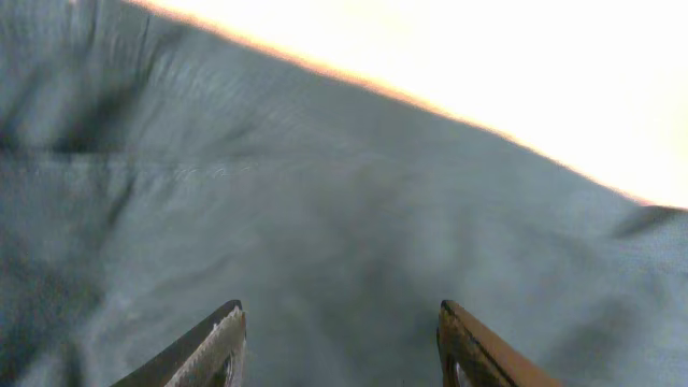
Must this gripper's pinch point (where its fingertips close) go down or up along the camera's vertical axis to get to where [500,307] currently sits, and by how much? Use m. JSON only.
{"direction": "down", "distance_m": 0.030}

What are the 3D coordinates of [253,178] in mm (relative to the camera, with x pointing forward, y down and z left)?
(153, -7, 40)

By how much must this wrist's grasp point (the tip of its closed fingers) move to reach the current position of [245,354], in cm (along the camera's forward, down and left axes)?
(4.3, 3.0, 3.8)

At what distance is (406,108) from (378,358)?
131 millimetres

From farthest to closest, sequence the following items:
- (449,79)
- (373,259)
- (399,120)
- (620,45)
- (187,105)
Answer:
(620,45), (449,79), (399,120), (373,259), (187,105)

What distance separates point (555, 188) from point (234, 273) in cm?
21.5

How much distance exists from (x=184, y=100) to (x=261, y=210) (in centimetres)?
5.7

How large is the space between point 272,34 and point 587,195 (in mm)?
240

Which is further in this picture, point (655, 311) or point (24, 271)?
point (655, 311)

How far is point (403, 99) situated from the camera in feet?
0.647

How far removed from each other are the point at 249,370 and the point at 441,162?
0.142 meters

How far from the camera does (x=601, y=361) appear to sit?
22.2cm

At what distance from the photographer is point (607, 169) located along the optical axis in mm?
269

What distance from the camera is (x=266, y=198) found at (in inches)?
6.06

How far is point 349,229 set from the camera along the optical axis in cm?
16.8

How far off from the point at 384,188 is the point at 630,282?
0.700ft

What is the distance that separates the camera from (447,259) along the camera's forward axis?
188 mm

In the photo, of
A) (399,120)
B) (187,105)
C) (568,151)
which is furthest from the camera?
(568,151)

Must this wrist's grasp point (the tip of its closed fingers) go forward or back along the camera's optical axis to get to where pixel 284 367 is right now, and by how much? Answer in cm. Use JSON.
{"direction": "forward", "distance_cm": 4.8}

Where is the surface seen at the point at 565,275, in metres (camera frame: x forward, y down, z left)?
(0.225, 0.053, -0.144)

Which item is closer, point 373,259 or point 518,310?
point 373,259

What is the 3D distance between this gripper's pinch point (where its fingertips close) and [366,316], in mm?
72

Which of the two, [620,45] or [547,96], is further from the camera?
[620,45]

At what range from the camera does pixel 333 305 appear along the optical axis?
157 mm

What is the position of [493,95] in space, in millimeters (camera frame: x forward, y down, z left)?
(230, -66, -99)

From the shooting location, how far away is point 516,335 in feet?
0.648

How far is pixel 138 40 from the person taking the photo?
0.144 meters
